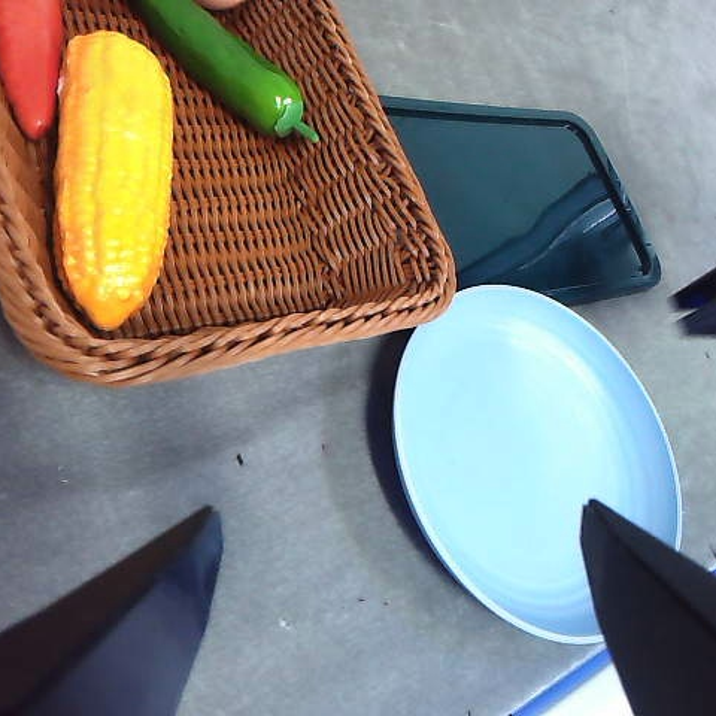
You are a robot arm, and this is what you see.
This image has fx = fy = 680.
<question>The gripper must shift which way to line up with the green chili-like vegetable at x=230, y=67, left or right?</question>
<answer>Left.</answer>
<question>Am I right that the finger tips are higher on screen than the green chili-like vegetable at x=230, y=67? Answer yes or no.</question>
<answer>No.</answer>
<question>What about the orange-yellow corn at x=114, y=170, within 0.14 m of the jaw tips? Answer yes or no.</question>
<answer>No.</answer>
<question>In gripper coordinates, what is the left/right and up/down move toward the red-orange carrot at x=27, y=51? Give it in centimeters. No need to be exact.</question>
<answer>16 cm left; 9 cm up.</answer>
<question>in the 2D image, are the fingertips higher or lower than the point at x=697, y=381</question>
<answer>Lower.</answer>
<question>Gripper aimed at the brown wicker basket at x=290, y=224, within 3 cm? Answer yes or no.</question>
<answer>No.</answer>
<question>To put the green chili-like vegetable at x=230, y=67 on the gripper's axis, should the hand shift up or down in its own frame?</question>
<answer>Up.</answer>
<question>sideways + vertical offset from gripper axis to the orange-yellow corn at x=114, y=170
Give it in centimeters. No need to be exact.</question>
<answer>11 cm left; 5 cm up.</answer>
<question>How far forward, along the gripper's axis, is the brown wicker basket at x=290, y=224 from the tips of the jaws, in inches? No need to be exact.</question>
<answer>10 in.</answer>
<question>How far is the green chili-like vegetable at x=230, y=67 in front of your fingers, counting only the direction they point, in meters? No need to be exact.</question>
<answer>0.27 m.</answer>
